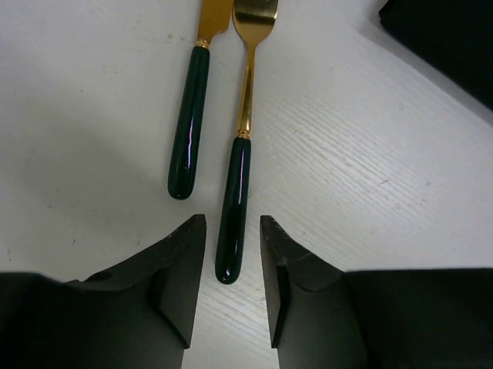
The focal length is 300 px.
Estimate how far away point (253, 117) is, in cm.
16.9
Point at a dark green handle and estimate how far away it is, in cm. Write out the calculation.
Location: (180, 176)
Endpoints: (178, 198), (200, 46)
Size in pixels = sqrt((200 - 178)^2 + (198 - 46)^2) = 154 px
Physical size: about 8.0 cm
Distance = focal length * physical size / size in pixels = 300 * 8.0 / 154 = 15.6 cm
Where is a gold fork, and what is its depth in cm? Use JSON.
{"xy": [254, 15], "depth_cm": 16.0}
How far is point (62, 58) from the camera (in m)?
0.155
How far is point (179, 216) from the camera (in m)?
0.171
